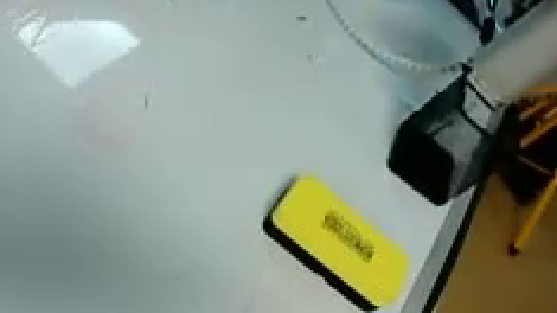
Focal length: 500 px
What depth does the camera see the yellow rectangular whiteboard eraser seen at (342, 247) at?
The yellow rectangular whiteboard eraser seen at (342, 247) sits 35.9 cm from the camera.
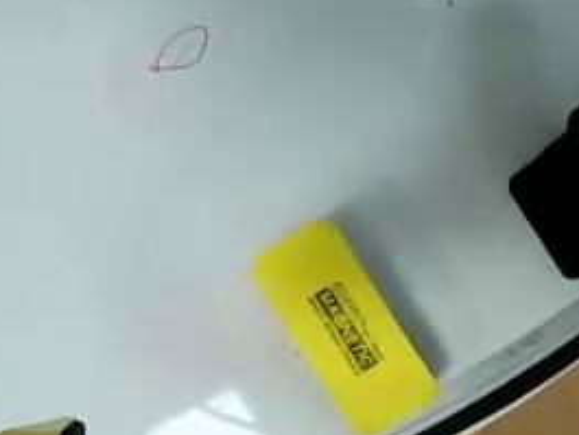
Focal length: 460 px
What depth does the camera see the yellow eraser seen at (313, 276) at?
The yellow eraser seen at (313, 276) sits 22.7 cm from the camera.
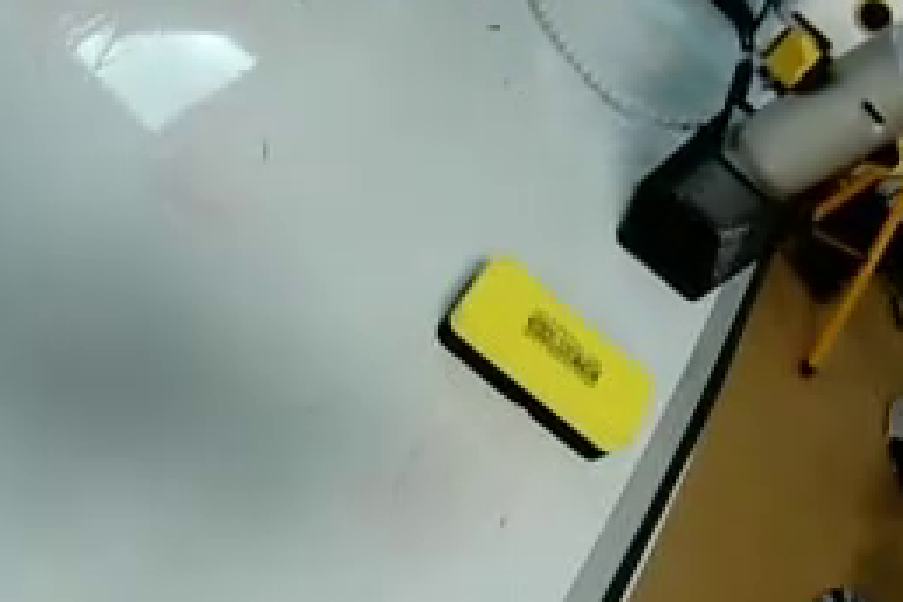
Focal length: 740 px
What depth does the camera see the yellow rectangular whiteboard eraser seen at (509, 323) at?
The yellow rectangular whiteboard eraser seen at (509, 323) sits 35.7 cm from the camera.
